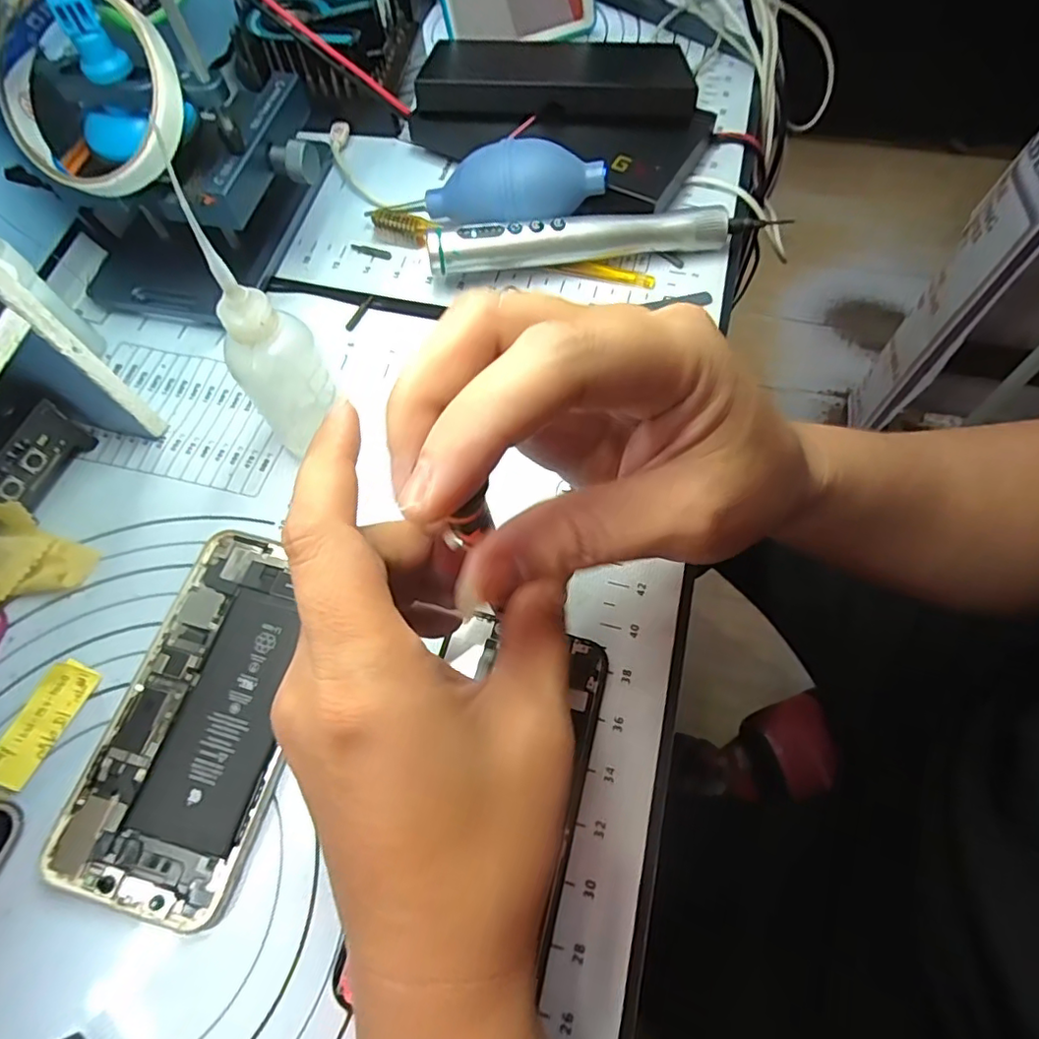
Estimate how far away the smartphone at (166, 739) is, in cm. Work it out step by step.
Opposite edges: (280, 545), (112, 908)
Physical size across the view ~ 16.8 cm
Apparent size = sqrt((280 - 112)**2 + (908 - 545)**2) = 400 px
Focal length ~ 570 px
Distance = focal length * physical size / apparent size = 570 * 16.8 / 400 = 23.9 cm
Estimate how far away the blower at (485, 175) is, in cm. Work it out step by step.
Opposite edges: (390, 209), (606, 186)
Physical size across the view ~ 12.7 cm
Apparent size = sqrt((606 - 390)**2 + (209 - 186)**2) = 217 px
Distance = focal length * physical size / apparent size = 570 * 12.7 / 217 = 33.4 cm
